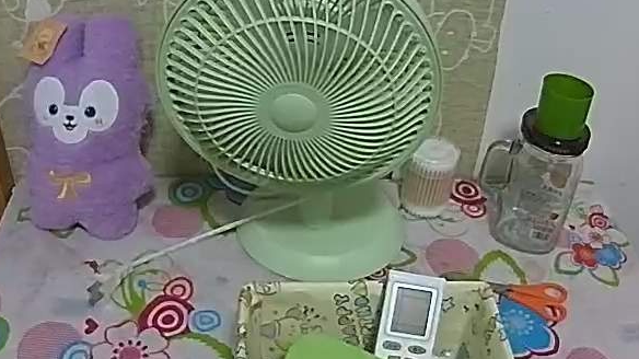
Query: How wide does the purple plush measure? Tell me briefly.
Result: I'd say 4.6 inches.
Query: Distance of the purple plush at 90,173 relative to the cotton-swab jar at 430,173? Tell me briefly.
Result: ~14.0 inches
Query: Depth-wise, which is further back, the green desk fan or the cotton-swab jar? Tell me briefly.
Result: The cotton-swab jar, it's more distant.
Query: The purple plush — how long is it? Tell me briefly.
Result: About 8.9 inches.
